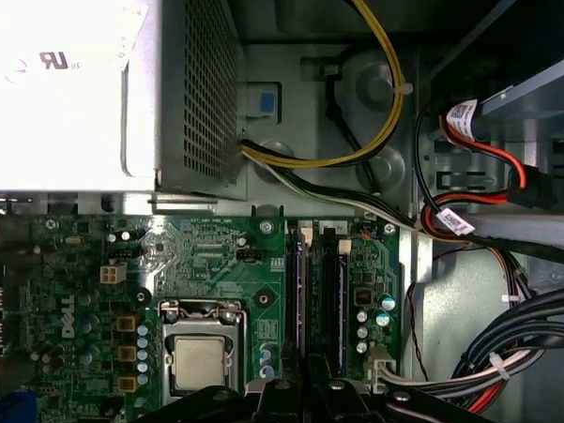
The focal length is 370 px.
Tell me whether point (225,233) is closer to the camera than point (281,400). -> no
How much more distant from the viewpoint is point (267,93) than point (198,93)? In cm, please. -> 11.7 centimeters
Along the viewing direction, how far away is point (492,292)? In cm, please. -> 23.4 centimeters
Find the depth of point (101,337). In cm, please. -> 22.6 centimeters
